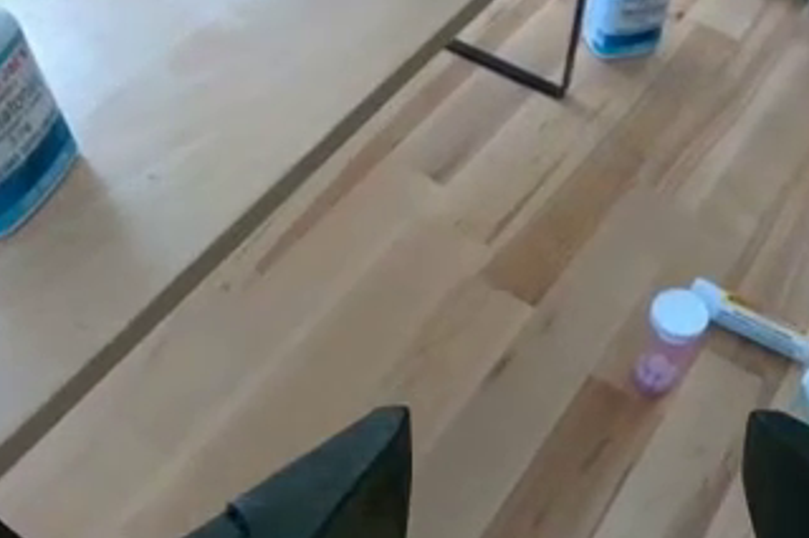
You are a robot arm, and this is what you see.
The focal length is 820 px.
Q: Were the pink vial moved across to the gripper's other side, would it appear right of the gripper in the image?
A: no
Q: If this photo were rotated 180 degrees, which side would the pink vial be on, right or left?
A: left
